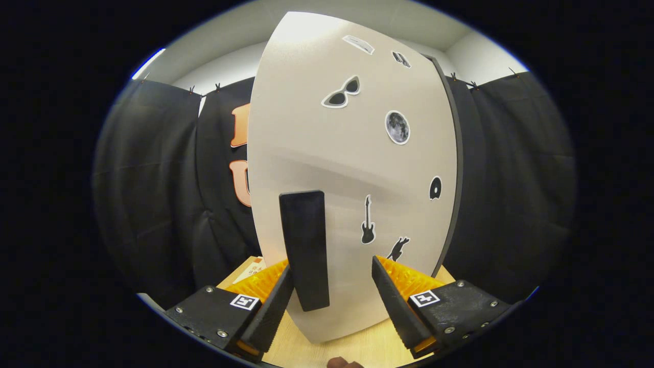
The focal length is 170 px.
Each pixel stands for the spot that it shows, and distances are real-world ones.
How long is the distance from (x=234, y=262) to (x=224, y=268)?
0.299 feet

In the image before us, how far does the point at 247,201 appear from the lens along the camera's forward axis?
0.759m

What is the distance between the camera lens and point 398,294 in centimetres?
7.9

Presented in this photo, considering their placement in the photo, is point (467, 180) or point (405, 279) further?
point (467, 180)

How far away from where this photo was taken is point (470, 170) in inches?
26.77

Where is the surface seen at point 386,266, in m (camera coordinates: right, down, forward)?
(0.047, 0.074, 0.125)

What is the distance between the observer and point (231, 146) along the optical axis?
0.747 metres

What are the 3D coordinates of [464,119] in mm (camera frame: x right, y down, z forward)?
(747, -458, 628)

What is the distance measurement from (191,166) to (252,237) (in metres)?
0.599

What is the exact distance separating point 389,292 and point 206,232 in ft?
3.323

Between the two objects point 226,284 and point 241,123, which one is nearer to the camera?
point 226,284

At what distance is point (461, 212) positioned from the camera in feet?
2.390

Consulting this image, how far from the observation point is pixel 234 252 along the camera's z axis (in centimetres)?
79.3

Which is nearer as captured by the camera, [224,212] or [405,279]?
[405,279]

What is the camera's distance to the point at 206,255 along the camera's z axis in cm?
70.1

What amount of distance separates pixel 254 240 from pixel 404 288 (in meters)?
0.868

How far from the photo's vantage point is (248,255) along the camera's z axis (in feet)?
2.635
